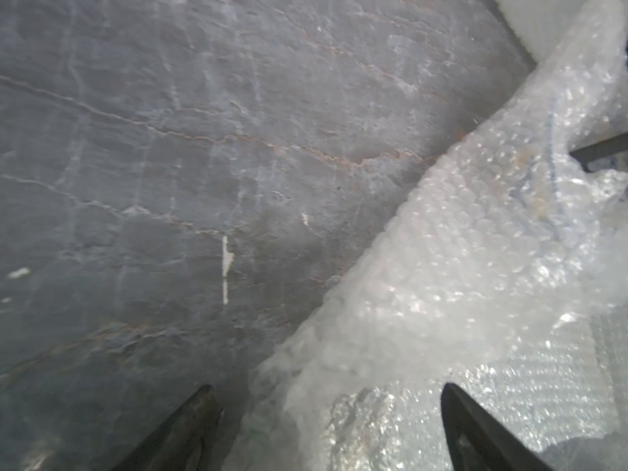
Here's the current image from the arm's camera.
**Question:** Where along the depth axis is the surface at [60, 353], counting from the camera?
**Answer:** 8.0 cm

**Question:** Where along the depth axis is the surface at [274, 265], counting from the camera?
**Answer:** 10.9 cm

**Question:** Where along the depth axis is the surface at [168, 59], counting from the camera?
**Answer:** 10.1 cm

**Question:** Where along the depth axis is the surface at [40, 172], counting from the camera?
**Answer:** 8.4 cm

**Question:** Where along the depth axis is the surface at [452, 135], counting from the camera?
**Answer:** 16.7 cm

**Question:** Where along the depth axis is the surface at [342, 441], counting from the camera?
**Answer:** 11.2 cm

